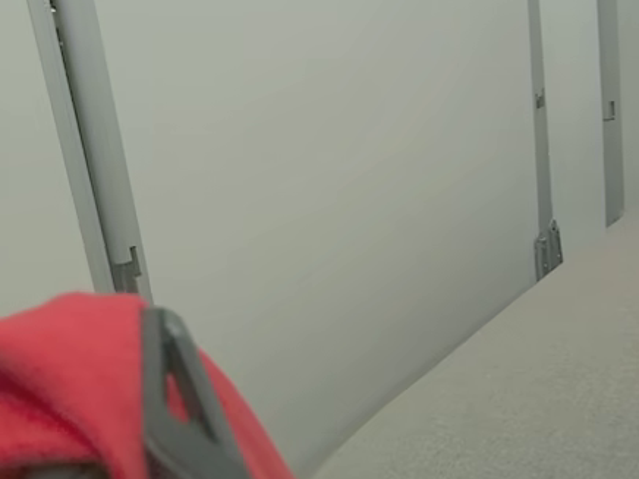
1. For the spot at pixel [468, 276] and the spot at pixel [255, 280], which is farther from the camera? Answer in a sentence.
Between the spot at pixel [468, 276] and the spot at pixel [255, 280], the greater distance from the camera belongs to the spot at pixel [468, 276].
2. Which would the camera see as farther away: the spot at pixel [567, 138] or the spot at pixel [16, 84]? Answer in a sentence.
Measured from the camera, the farther of the spot at pixel [567, 138] and the spot at pixel [16, 84] is the spot at pixel [567, 138].
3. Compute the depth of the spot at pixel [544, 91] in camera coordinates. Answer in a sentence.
The spot at pixel [544, 91] has a depth from the camera of 1.60 m.
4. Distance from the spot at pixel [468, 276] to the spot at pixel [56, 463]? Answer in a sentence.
A string stretched from the spot at pixel [56, 463] to the spot at pixel [468, 276] would measure 1.36 m.
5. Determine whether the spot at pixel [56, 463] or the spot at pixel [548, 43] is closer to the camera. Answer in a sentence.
Comparing how far the spot at pixel [56, 463] and the spot at pixel [548, 43] are from the camera, the nearer is the spot at pixel [56, 463].
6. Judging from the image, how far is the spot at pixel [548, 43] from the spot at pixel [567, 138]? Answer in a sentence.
Taking depth into account, the spot at pixel [548, 43] and the spot at pixel [567, 138] are 0.19 m apart.
